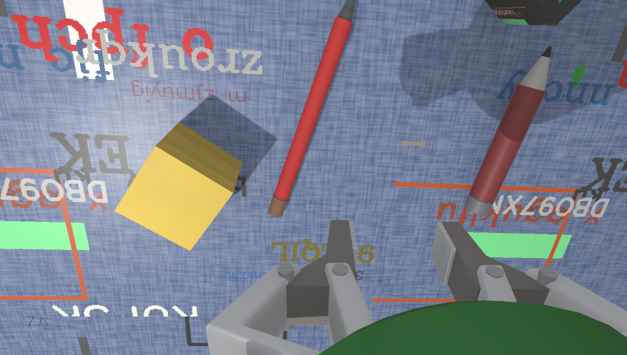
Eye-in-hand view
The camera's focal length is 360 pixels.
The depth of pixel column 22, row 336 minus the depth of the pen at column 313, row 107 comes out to 6 cm.
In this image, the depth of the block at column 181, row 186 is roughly 17 cm.
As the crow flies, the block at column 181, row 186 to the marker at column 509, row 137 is 18 cm.
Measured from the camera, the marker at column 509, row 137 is 21 cm away.
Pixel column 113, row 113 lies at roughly 20 cm from the camera.
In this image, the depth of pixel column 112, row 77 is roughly 19 cm.
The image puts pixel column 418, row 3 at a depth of 19 cm.
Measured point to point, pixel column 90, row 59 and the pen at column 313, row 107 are 12 cm apart.
